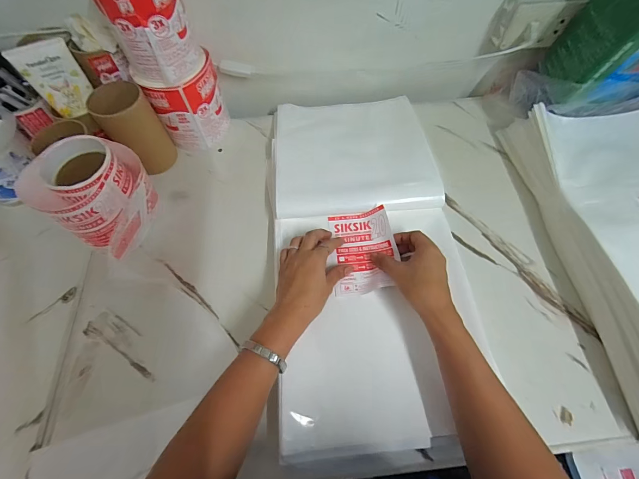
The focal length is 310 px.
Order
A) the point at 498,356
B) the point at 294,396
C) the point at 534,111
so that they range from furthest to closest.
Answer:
the point at 534,111, the point at 498,356, the point at 294,396

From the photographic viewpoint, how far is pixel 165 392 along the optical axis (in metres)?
0.379

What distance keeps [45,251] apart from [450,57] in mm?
794

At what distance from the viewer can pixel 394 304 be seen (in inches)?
16.18

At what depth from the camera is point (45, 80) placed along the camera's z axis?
0.444 m

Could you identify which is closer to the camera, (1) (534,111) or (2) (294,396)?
(2) (294,396)

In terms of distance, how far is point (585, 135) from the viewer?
486 millimetres

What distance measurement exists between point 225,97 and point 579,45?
59.2cm

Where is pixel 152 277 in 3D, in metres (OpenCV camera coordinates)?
(-0.245, 0.056, 0.451)

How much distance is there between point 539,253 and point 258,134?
0.521 metres

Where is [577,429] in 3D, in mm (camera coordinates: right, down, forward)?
(305, 224, 362)

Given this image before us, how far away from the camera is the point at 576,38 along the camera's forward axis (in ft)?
1.570

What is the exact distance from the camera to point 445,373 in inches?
12.85

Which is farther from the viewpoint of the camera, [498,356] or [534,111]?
[534,111]

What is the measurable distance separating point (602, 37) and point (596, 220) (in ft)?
0.854

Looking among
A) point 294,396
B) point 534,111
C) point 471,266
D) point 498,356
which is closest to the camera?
point 294,396

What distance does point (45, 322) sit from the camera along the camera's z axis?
17.22 inches

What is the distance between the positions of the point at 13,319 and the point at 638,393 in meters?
0.800

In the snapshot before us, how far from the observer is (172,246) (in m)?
0.494

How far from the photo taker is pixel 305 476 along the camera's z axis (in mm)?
329

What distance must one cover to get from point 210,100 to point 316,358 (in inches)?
17.41

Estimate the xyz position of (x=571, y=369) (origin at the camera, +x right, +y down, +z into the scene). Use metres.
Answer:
(0.327, 0.169, 0.397)

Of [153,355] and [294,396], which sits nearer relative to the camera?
[294,396]
